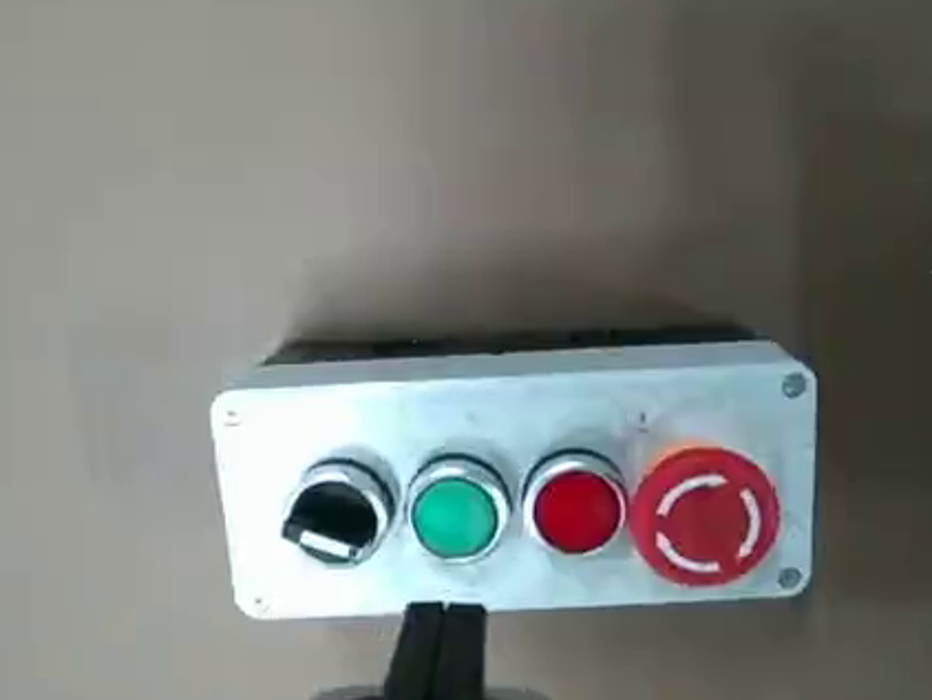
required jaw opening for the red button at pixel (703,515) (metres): 0.038
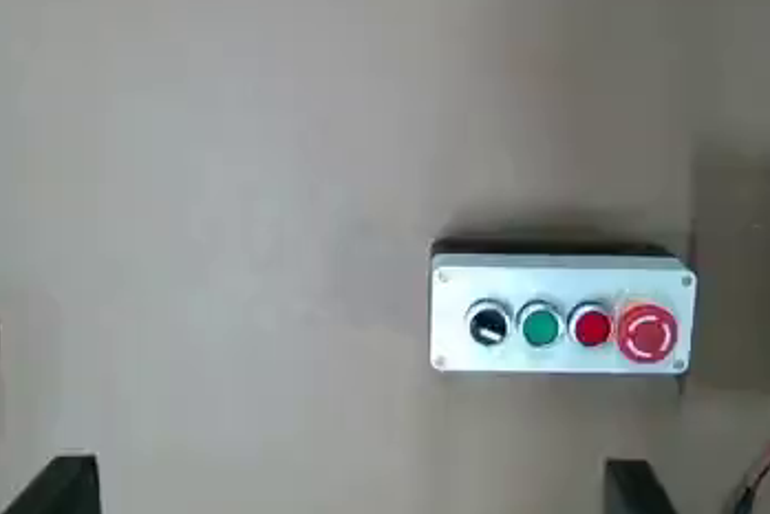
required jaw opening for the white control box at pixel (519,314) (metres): 0.074
